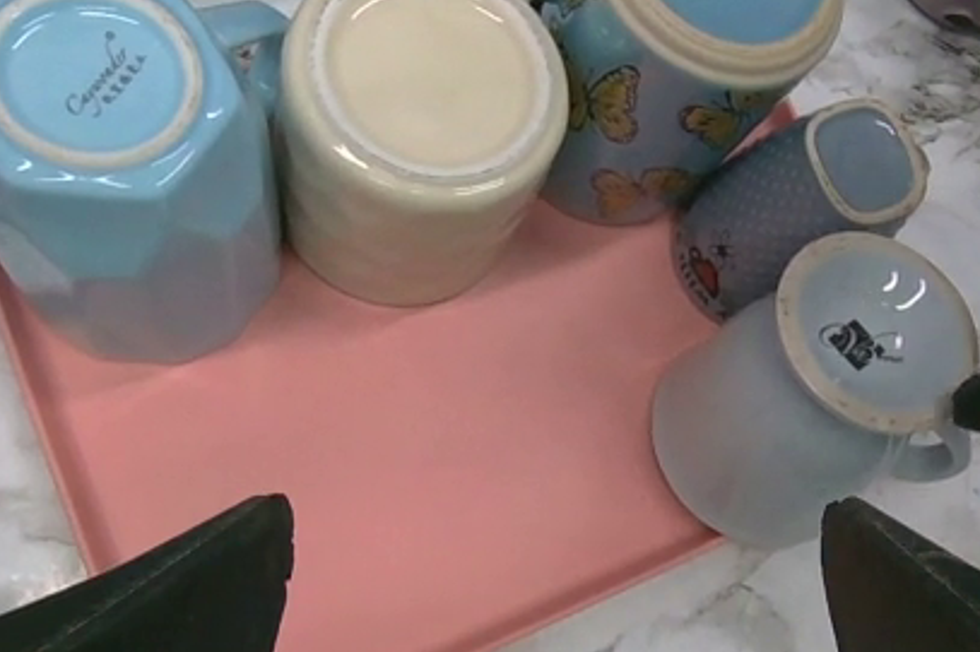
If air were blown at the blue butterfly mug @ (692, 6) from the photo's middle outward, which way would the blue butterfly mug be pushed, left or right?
right

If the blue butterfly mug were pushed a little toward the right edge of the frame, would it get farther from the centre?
yes

